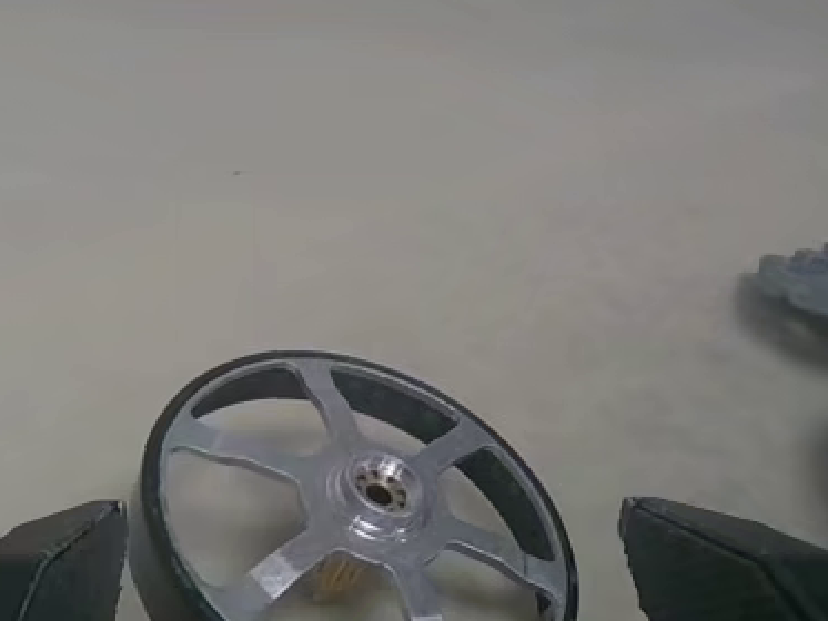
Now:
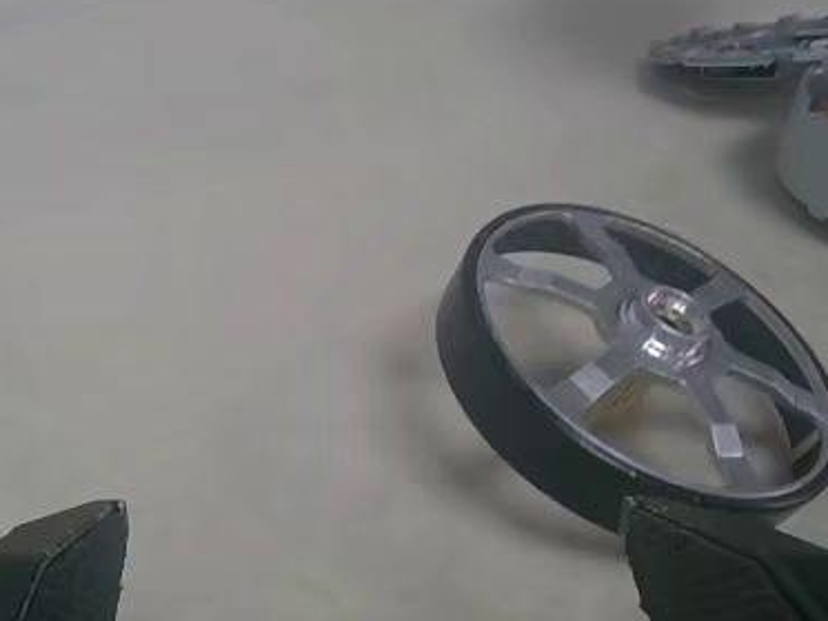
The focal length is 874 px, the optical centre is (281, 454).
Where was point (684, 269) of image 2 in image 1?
[431, 413]
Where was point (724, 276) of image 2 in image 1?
[469, 425]
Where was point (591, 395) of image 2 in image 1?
[272, 591]
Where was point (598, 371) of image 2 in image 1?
[284, 561]
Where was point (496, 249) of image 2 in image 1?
[201, 407]
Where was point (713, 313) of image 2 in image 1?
[449, 468]
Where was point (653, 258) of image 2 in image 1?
[401, 403]
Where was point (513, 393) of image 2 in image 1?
[174, 596]
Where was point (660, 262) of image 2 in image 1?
[401, 409]
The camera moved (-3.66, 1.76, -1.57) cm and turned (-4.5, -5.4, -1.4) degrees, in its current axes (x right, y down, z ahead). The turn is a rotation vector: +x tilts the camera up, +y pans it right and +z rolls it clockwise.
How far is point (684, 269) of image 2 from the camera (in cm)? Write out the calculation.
In image 1: (431, 413)
Lens distortion: small
With the camera's turn undone = (431, 413) rotated by (4.5, 5.4, 1.4) degrees = (521, 347)
Disparity in x = 521 - 684 = -163 px
Pixels from centre = 521 - 281 = 240 px
Depth = (focal length * move right - pixels from centre * move ahead) / disparity = (874 * (-3.66) - 240 * (-1.57)) / (-163) = (-3198.84 - (-376.8)) / (-163) = -2822.04 / (-163) = 17.3 cm
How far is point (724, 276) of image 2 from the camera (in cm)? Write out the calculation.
In image 1: (469, 425)
Lens distortion: small
With the camera's turn undone = (469, 425) rotated by (4.5, 5.4, 1.4) degrees = (560, 360)
Disparity in x = 560 - 724 = -164 px
Pixels from centre = 560 - 281 = 279 px
Depth = (focal length * move right - pixels from centre * move ahead) / disparity = (874 * (-3.66) - 279 * (-1.57)) / (-164) = (-3198.84 - (-438.03)) / (-164) = -2760.81 / (-164) = 16.8 cm
